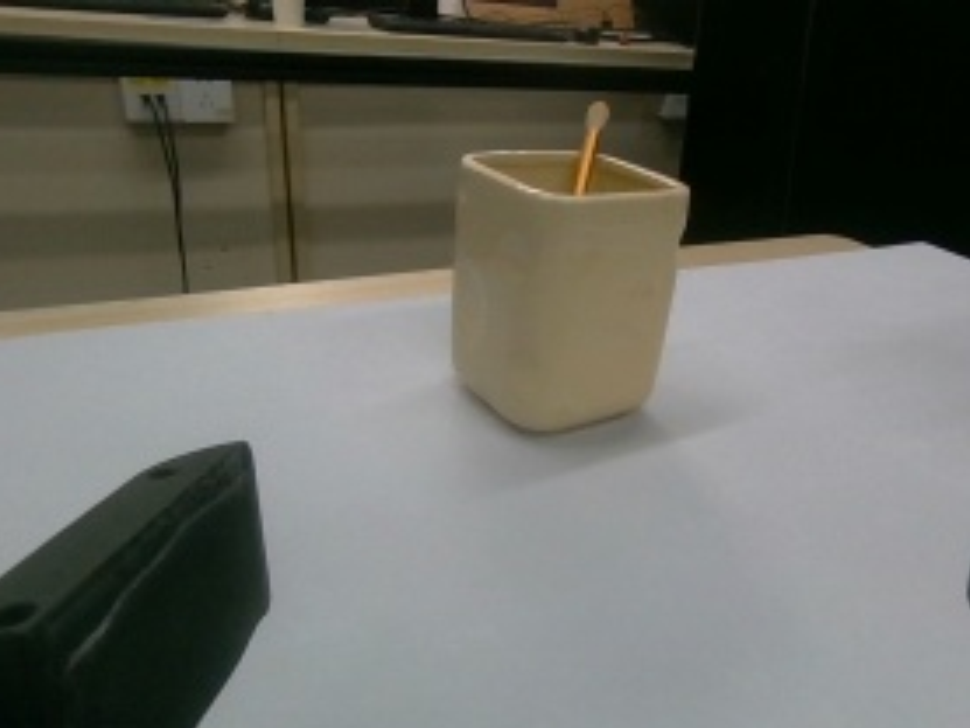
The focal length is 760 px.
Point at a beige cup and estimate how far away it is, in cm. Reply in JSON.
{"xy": [565, 257], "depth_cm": 29.8}
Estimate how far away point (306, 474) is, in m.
0.30
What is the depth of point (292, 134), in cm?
140.7
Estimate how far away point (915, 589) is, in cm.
27.8
